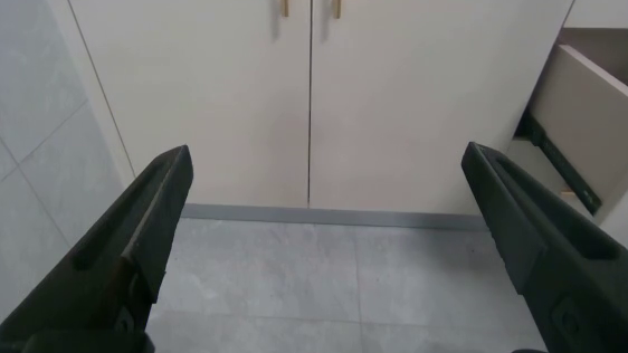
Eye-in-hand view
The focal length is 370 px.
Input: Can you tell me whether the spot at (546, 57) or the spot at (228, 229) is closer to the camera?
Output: The spot at (546, 57) is the nearer one.
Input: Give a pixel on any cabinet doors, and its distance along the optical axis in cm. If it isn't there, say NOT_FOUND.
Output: (310, 79), 69.0cm
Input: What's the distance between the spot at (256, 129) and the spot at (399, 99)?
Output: Around 29.4cm.
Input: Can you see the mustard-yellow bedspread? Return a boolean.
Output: False
